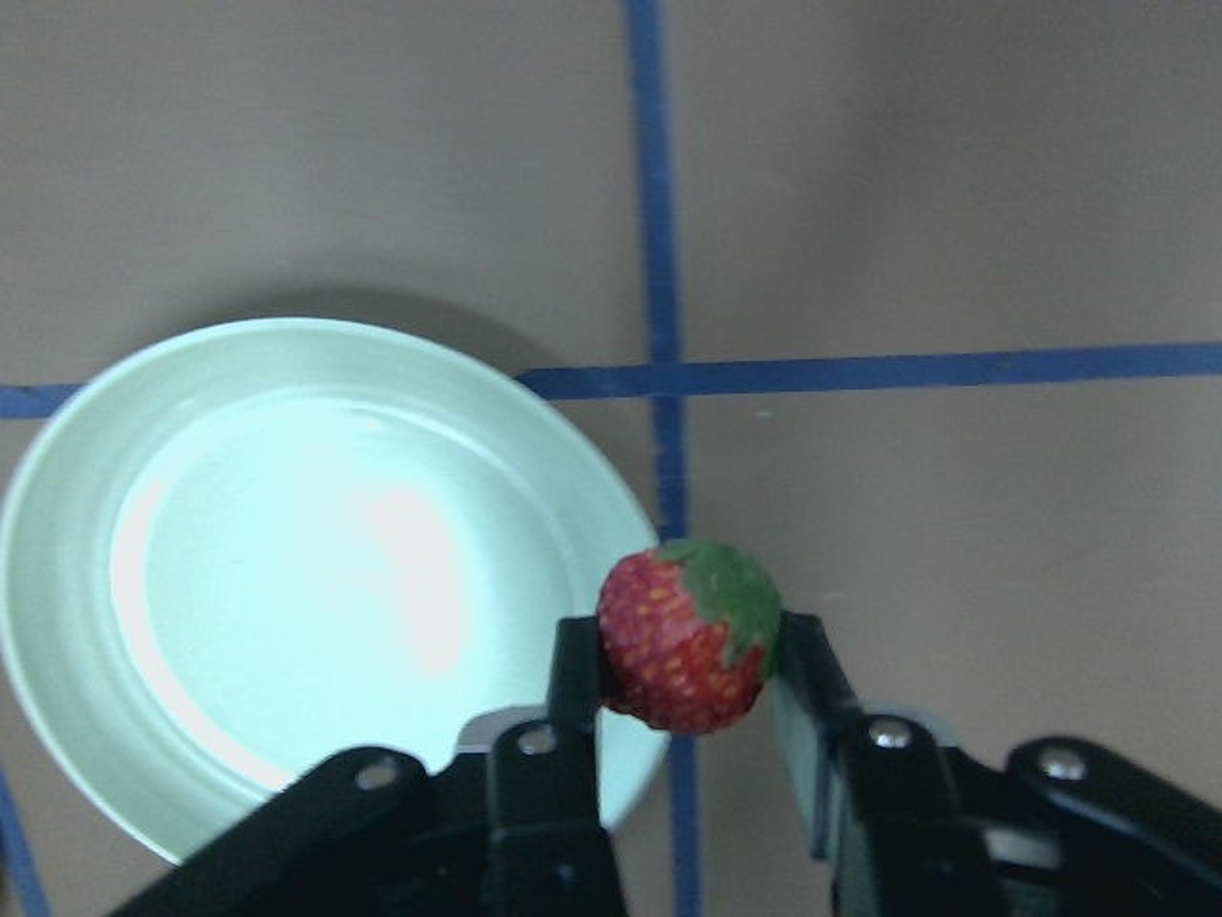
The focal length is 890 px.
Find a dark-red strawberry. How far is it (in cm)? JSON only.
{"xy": [690, 610], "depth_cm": 14.6}
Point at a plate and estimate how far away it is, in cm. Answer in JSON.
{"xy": [298, 539], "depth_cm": 27.1}
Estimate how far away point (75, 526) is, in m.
0.257
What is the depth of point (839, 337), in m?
0.260
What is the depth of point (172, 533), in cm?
26.8
